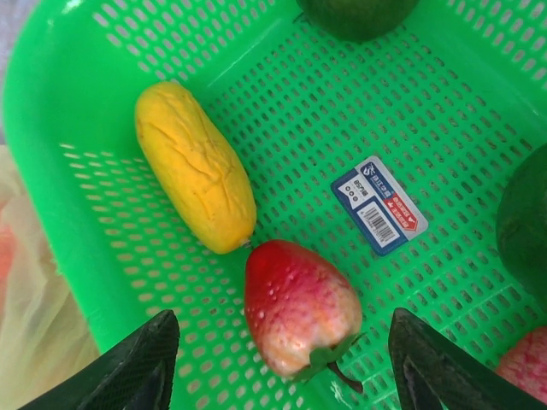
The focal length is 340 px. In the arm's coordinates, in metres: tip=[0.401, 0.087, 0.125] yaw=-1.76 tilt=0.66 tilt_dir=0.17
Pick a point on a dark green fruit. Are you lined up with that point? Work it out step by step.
Dark green fruit: pixel (357, 13)
Going straight down, the gripper lands at: (321, 300)
Gap right in the image ≈ 0.023 m
Gap up in the image ≈ 0.156 m
Image right, in the arm's axes = (cos(yaw), sin(yaw)) = (cos(-1.76), sin(-1.76)) = (-0.188, -0.982)
Image up, in the arm's axes = (-sin(yaw), cos(yaw)) = (0.982, -0.188)
Move = gap right · image right + gap up · image up = 0.023 · (-0.188, -0.982) + 0.156 · (0.982, -0.188) = (0.149, -0.052) m
Target = tip + move = (0.401, 0.087) + (0.149, -0.052) = (0.550, 0.035) m
Length of the move = √(0.149² + (-0.052)²) = 0.158 m
Lined up (within 0.02 m)? 0.158 ≥ 0.02, so no
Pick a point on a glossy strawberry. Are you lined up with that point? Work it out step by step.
Glossy strawberry: pixel (299, 307)
Going straight down, the gripper lands at: (321, 300)
Gap right in the image ≈ -0.010 m
Gap up in the image ≈ -0.004 m
Image right, in the arm's axes = (cos(yaw), sin(yaw)) = (cos(-1.76), sin(-1.76)) = (-0.188, -0.982)
Image up, in the arm's axes = (-sin(yaw), cos(yaw)) = (0.982, -0.188)
Move = gap right · image right + gap up · image up = -0.010 · (-0.188, -0.982) + (-0.004) · (0.982, -0.188) = (-0.002, 0.011) m
Target = tip + move = (0.401, 0.087) + (-0.002, 0.011) = (0.399, 0.098) m
Length of the move = √((-0.002)² + 0.011²) = 0.011 m
Lined up (within 0.02 m)? 0.011 < 0.02, so yes
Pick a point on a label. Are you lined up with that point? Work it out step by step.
Label: pixel (377, 205)
Going straight down, the gripper lands at: (321, 300)
Gap right in the image ≈ 0.029 m
Gap up in the image ≈ 0.052 m
Image right, in the arm's axes = (cos(yaw), sin(yaw)) = (cos(-1.76), sin(-1.76)) = (-0.188, -0.982)
Image up, in the arm's axes = (-sin(yaw), cos(yaw)) = (0.982, -0.188)
Move = gap right · image right + gap up · image up = 0.029 · (-0.188, -0.982) + 0.052 · (0.982, -0.188) = (0.046, -0.038) m
Target = tip + move = (0.401, 0.087) + (0.046, -0.038) = (0.447, 0.049) m
Length of the move = √(0.046² + (-0.038)²) = 0.060 m
Lined up (within 0.02 m)? 0.060 ≥ 0.02, so no
